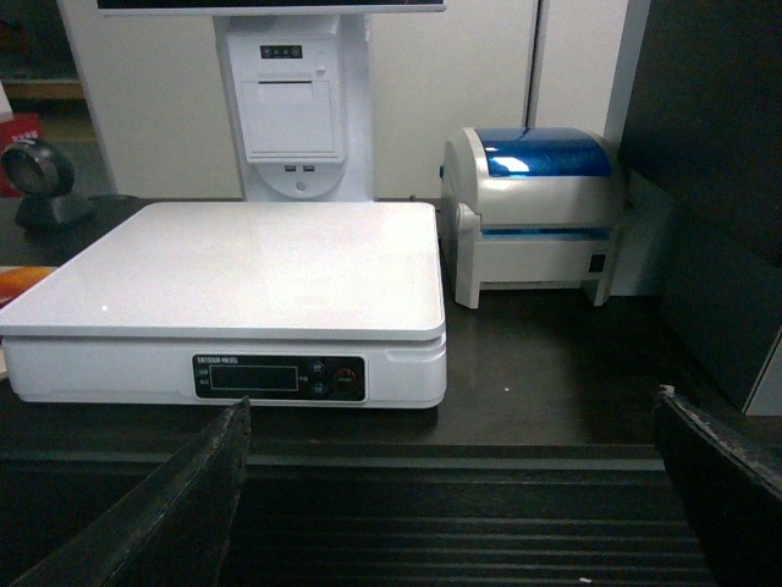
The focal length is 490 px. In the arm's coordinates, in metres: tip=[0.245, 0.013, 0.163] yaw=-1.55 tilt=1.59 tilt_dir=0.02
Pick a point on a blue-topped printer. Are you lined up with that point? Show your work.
Blue-topped printer: pixel (538, 214)
Going straight down, the gripper lands: below the picture
Offset right in the picture ≈ 0.128 m
Offset up in the picture ≈ 0.405 m
Picture right, in the arm's axes = (cos(yaw), sin(yaw)) = (cos(-1.55), sin(-1.55)) = (0.021, -1.000)
Picture up, in the arm's axes = (-sin(yaw), cos(yaw)) = (1.000, 0.021)
Move = offset right * picture right + offset up * picture up = 0.128 * (0.021, -1.000) + 0.405 * (1.000, 0.021) = (0.408, -0.119) m
Goal = tip + move = (0.245, 0.013) + (0.408, -0.119) = (0.653, -0.106) m
Distance to move = sqrt(0.408^2 + (-0.119)^2) = 0.425 m
Lined up (within 0.02 m)? 0.425 >= 0.02, so no
